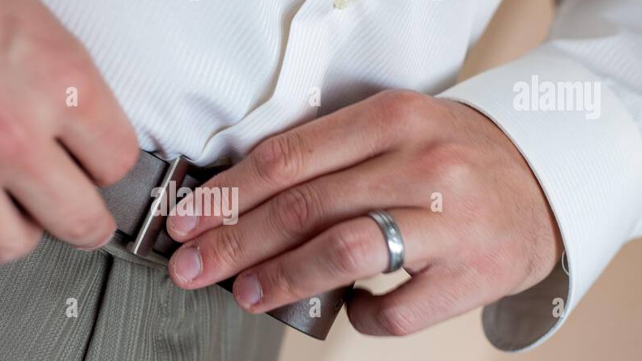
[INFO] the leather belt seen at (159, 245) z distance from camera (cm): 40.3
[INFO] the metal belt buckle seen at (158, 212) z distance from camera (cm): 39.3
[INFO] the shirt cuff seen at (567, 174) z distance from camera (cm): 42.9
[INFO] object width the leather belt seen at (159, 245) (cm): 3.9
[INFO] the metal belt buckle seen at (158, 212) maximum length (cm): 4.0
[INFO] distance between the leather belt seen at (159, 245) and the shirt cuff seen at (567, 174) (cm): 16.4
